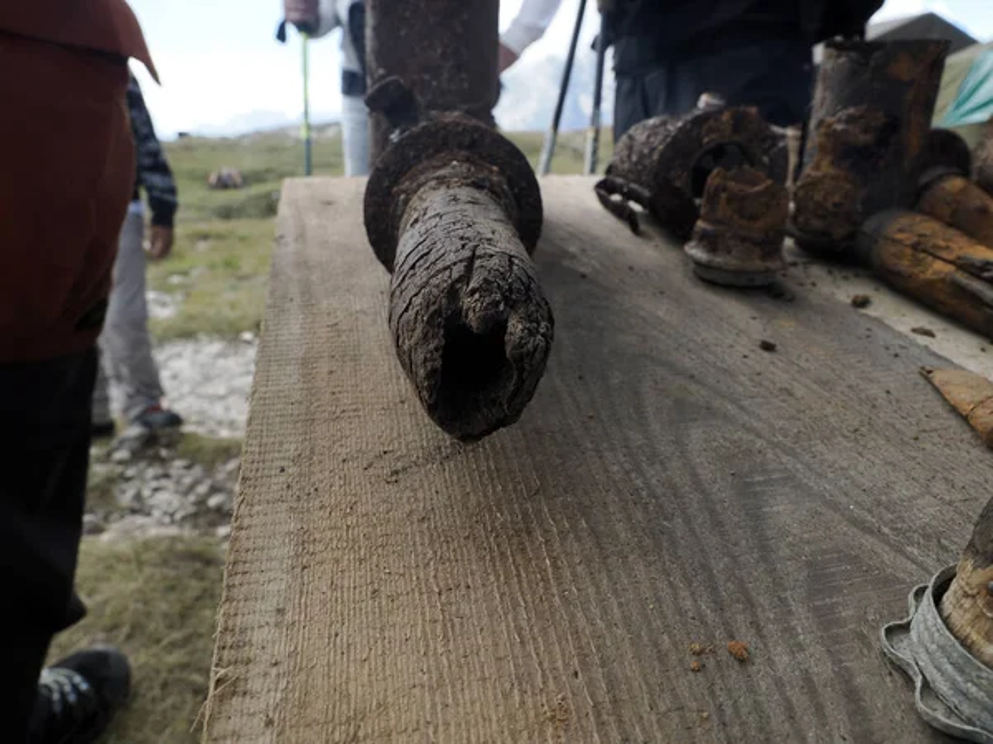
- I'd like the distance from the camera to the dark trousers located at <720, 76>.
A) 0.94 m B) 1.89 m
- B
